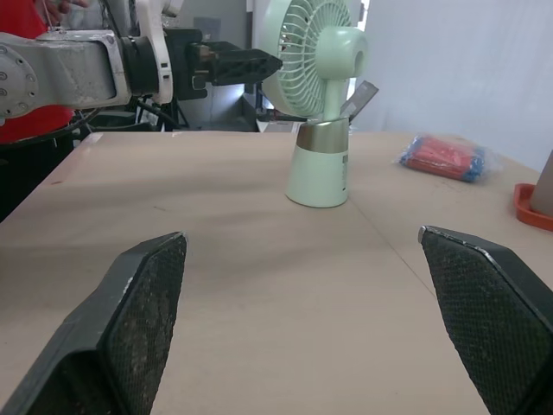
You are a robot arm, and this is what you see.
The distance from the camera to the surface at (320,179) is 15.8 inches.
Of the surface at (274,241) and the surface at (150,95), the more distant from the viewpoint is the surface at (274,241).
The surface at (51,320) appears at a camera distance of 9.6 inches.
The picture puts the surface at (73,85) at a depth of 10.1 inches.
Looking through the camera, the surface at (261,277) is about 11.6 inches away.
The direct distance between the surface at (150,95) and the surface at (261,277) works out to 7.2 inches.
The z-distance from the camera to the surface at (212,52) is 11.3 inches.
